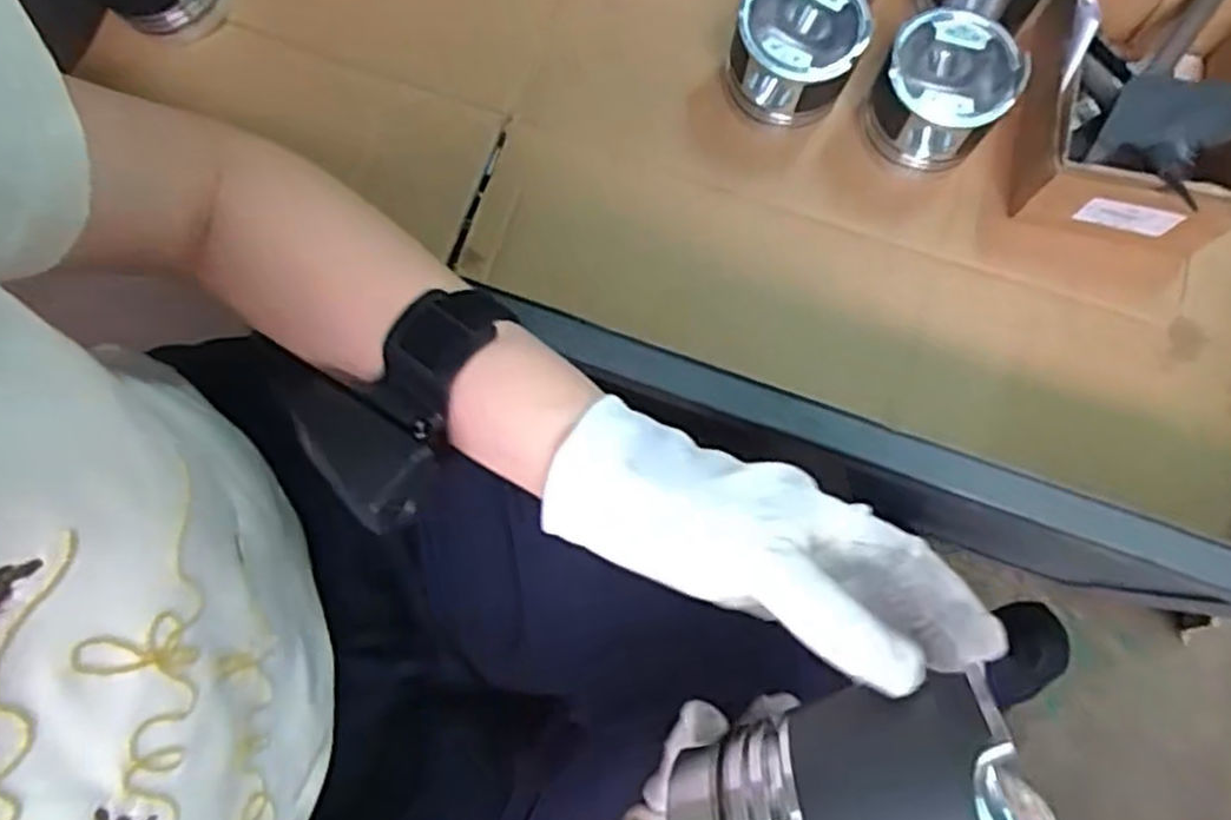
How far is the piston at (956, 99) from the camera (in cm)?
67.7
